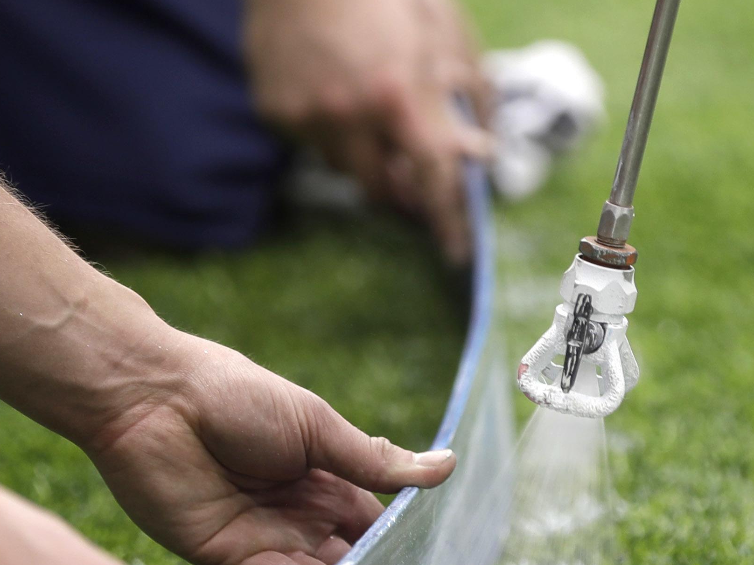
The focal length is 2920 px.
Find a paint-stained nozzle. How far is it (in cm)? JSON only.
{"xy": [585, 345], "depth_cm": 130.6}
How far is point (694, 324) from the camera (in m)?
1.82
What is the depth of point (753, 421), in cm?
166.5
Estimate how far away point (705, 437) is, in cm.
164.8
